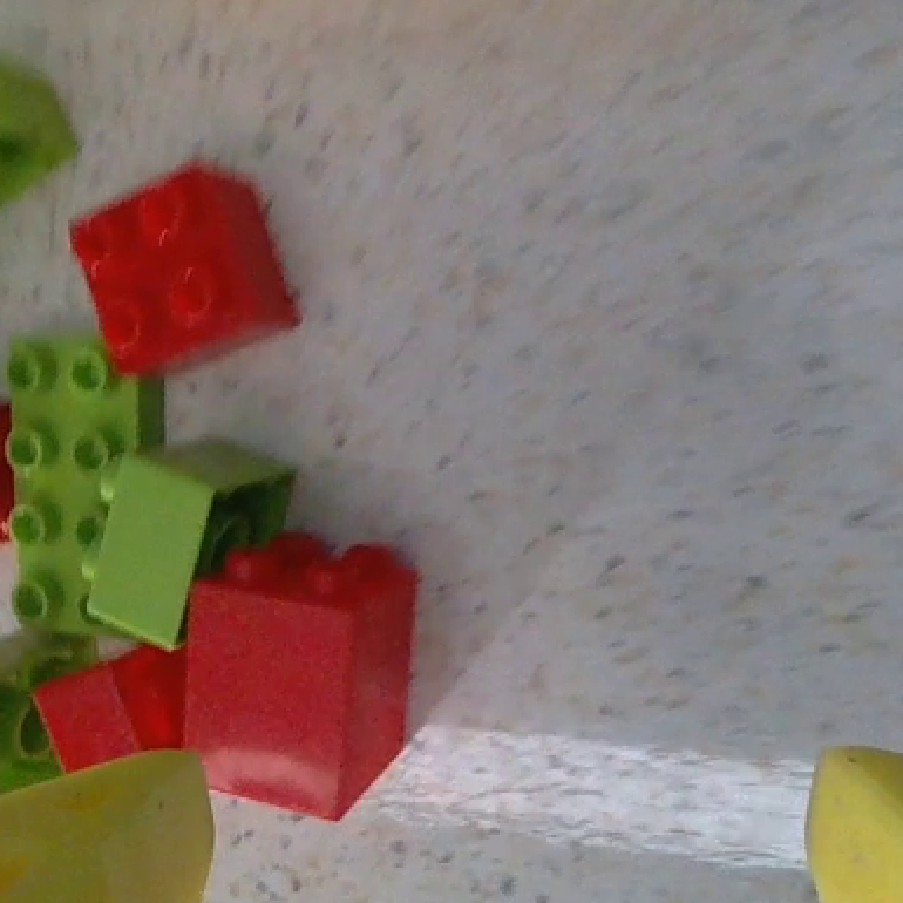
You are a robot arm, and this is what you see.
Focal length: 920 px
Which way — left or right — should the gripper slide to avoid the lime green lego at pixel (80, 411)? Answer in JSON.
Answer: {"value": "right"}
Based on the image, should the gripper go right or left to line up with the red lego at pixel (179, 263)? Answer in JSON.
Answer: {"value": "left"}
With respect to the image's vertical axis, is the lime green lego at pixel (80, 411) displaced down or up from the red lego at pixel (179, 263)? Answer in JSON.
Answer: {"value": "down"}
